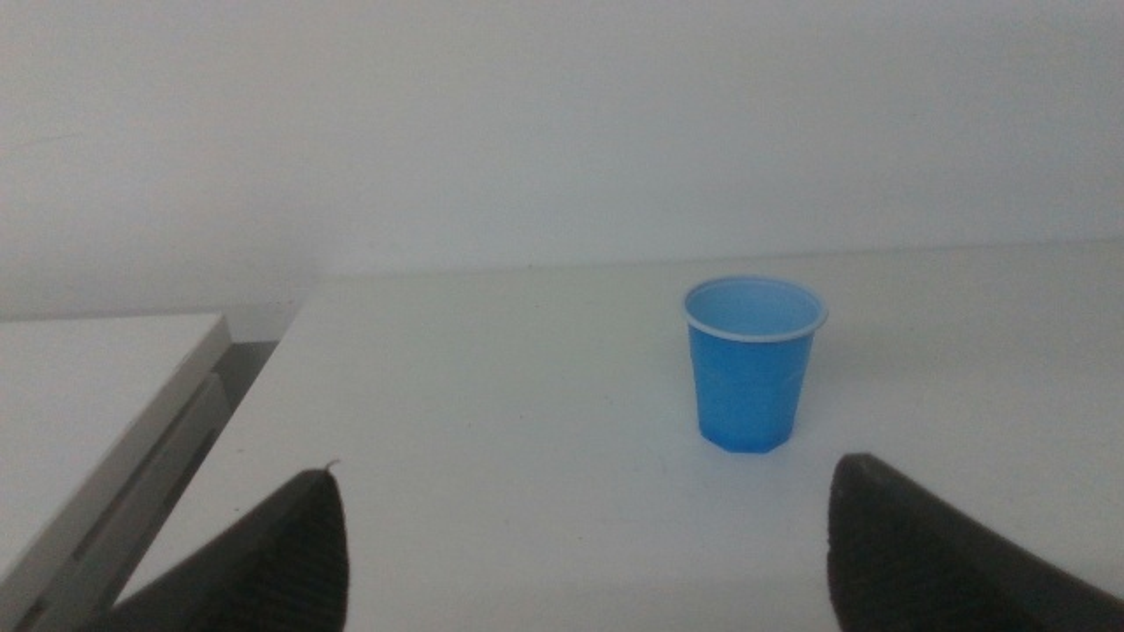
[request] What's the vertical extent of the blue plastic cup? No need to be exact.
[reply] Roughly 74 mm
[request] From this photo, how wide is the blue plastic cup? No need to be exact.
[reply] Roughly 54 mm
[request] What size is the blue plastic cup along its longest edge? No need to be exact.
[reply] Roughly 91 mm
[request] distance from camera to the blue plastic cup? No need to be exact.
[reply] Roughly 370 mm
